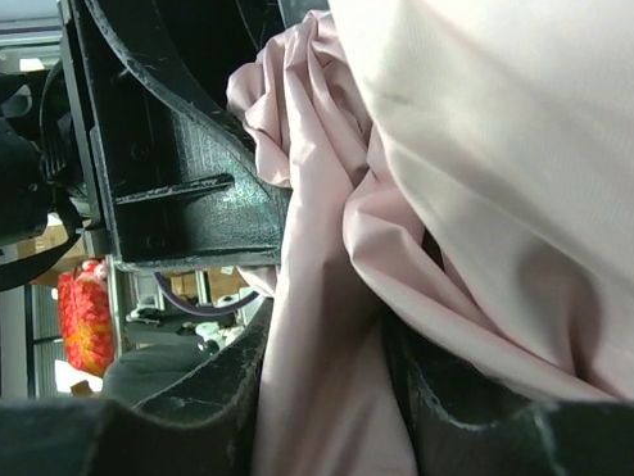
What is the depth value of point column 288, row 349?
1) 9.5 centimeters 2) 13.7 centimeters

1) 9.5 centimeters

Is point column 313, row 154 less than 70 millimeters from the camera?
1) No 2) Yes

1) No

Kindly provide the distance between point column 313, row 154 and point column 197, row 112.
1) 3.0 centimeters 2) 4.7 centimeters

2) 4.7 centimeters

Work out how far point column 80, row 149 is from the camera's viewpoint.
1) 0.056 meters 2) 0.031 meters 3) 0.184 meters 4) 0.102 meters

3) 0.184 meters

